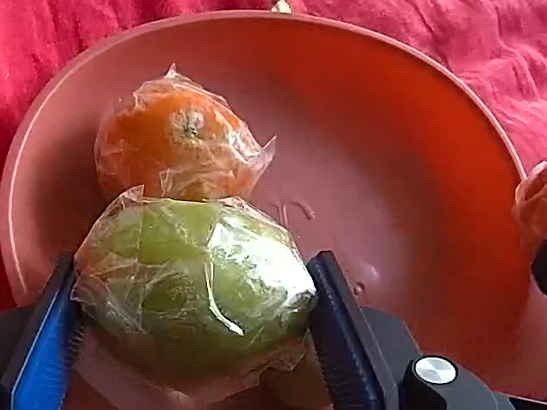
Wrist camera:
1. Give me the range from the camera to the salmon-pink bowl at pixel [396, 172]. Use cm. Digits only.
17.3
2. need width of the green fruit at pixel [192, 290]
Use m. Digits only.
0.049
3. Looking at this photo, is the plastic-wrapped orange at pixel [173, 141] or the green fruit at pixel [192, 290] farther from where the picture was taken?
plastic-wrapped orange
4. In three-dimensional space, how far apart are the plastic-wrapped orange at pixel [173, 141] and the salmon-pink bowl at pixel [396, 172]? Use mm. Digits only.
85
